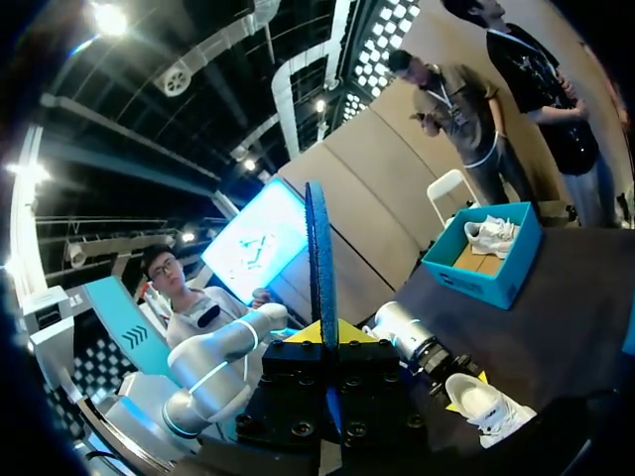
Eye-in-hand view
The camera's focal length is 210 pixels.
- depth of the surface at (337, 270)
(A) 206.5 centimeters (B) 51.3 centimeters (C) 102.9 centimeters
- A
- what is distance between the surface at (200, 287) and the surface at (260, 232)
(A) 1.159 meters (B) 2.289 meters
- A
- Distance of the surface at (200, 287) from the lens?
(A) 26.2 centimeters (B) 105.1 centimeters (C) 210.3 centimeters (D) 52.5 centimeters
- C
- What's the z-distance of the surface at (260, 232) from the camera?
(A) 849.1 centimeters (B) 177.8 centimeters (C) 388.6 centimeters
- B
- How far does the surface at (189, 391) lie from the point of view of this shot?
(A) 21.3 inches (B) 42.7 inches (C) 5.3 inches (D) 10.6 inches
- D
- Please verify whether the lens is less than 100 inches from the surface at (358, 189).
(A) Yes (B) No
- A
